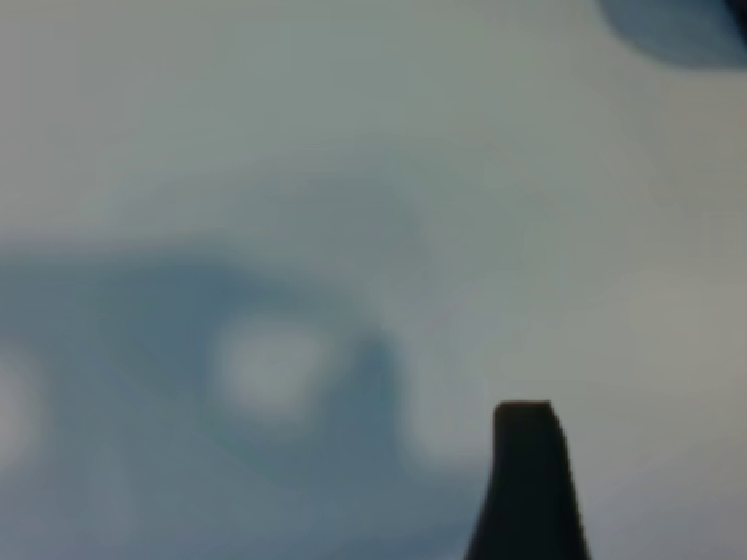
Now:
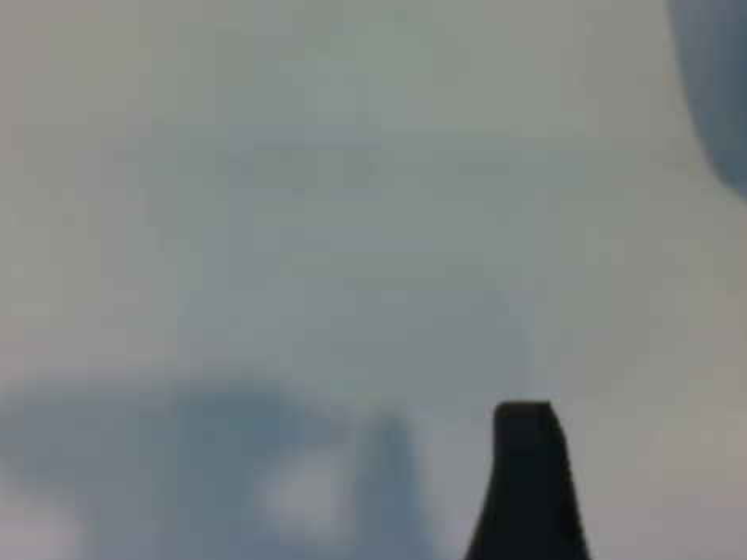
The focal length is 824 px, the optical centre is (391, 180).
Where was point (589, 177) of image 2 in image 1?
[485, 53]
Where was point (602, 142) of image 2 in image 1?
[495, 11]
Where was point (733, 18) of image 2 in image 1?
out of view
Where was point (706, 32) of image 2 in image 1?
out of view
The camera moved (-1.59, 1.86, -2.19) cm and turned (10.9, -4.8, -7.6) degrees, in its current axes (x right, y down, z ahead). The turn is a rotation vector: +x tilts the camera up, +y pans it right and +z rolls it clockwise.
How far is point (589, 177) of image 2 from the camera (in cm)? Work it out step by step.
Match in image 1: (485, 53)
Lens distortion: small
Without the rotation = (485, 53) rotated by (-10.9, 4.8, 7.6) degrees = (560, 228)
Shift in y = 228 - 177 = 51 px
Pixels from centre = 228 - 180 = 48 px
Depth = (focal length * move down - pixels from centre * move ahead) / shift = (824 * 1.86 - 48 * (-2.19)) / 51 = (1532.64 - (-105.12)) / 51 = 1637.76 / 51 = 32.1 cm
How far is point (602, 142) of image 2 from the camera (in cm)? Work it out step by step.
Match in image 1: (495, 11)
Lens distortion: small
Without the rotation = (495, 11) rotated by (-10.9, 4.8, 7.6) degrees = (575, 188)
Shift in y = 188 - 142 = 46 px
Pixels from centre = 188 - 180 = 8 px
Depth = (focal length * move down - pixels from centre * move ahead) / shift = (824 * 1.86 - 8 * (-2.19)) / 46 = (1532.64 - (-17.52)) / 46 = 1550.16 / 46 = 33.7 cm
